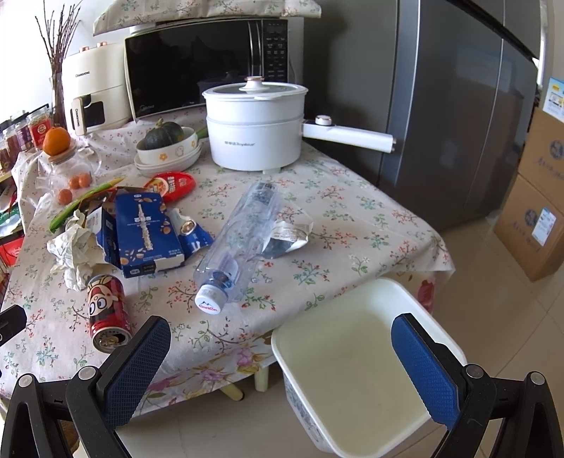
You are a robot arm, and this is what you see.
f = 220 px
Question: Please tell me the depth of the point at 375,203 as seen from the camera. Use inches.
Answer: 18.0 inches

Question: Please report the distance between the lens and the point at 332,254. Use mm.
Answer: 351 millimetres

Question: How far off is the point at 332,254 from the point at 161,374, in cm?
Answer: 27.3 centimetres

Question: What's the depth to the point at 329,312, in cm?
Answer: 37.6 centimetres

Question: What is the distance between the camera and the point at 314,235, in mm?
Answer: 384 millimetres

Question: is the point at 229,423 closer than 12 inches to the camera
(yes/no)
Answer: no

